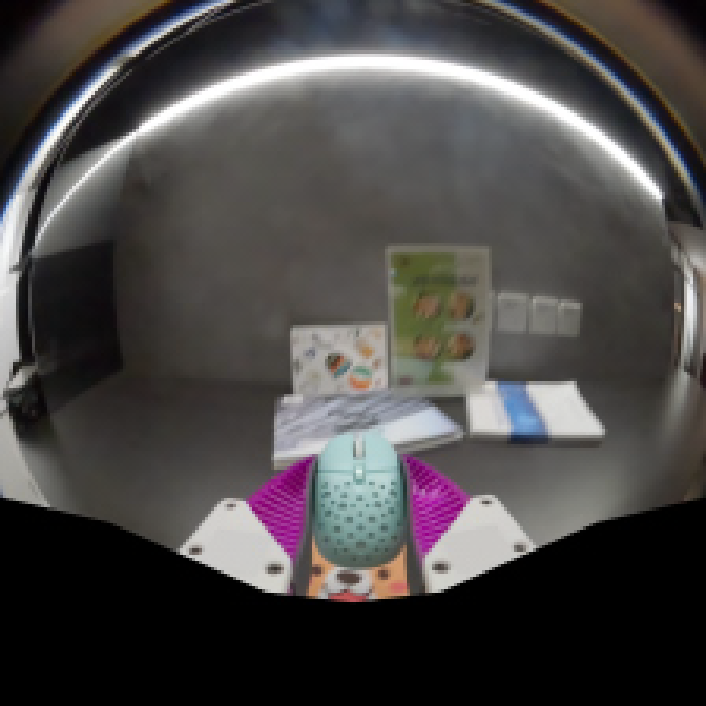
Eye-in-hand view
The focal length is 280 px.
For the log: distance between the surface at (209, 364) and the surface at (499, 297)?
~75.5 cm.

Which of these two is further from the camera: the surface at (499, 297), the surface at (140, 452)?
The surface at (499, 297).

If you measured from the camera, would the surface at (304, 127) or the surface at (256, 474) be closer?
The surface at (256, 474).

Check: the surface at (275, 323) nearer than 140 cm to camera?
Yep.

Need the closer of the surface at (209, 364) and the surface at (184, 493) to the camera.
The surface at (184, 493).

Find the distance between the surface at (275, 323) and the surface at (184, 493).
~43.9 cm.

